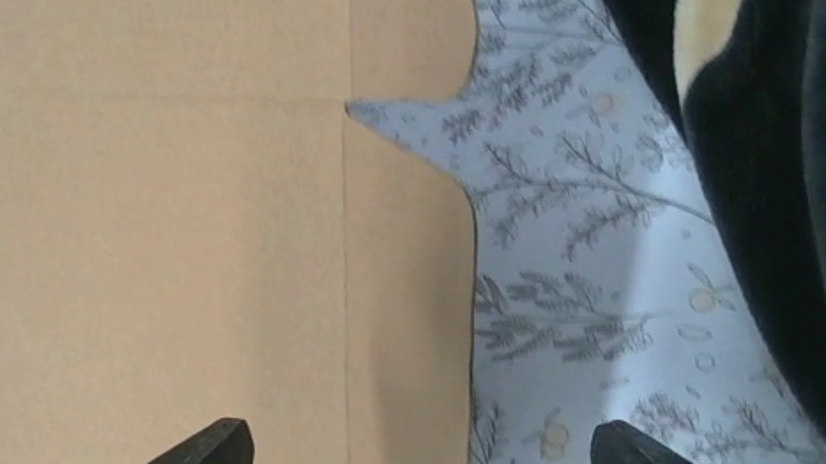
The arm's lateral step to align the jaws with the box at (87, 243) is 10.7 cm to the left.
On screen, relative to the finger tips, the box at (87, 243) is higher.
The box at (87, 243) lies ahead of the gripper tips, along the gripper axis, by 9.8 cm.
